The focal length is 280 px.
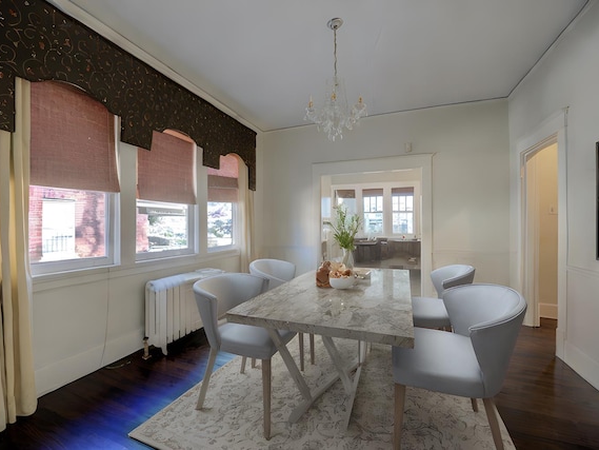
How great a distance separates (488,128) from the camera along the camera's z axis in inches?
147

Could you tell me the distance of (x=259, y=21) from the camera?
222cm

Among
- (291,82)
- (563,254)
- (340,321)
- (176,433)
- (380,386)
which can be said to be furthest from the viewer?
(291,82)

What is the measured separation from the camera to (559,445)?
160 cm

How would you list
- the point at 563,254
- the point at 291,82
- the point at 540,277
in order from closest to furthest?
the point at 563,254 < the point at 291,82 < the point at 540,277

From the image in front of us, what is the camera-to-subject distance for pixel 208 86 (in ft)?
10.7

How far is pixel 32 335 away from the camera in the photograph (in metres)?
1.81

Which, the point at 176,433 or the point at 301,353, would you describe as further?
the point at 301,353

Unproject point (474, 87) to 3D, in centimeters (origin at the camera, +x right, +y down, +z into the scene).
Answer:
(203, -160, 339)

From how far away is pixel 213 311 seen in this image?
171 centimetres

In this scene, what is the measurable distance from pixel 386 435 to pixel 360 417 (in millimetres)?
191

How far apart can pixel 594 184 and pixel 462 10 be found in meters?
1.63

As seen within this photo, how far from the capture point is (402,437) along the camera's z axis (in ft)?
5.35

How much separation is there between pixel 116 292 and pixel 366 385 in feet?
7.30

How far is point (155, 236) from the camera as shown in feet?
9.66

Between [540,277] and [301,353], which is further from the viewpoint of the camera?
[540,277]

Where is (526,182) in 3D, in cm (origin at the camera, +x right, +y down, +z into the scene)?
(263, -49, 340)

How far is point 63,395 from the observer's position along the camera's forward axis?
6.38 ft

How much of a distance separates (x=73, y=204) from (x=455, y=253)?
14.0ft

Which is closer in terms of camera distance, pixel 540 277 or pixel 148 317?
pixel 148 317

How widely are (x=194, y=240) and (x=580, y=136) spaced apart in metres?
3.78

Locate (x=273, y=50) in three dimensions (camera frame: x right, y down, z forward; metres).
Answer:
(-0.25, -1.60, 2.58)

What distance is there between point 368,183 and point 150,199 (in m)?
5.75
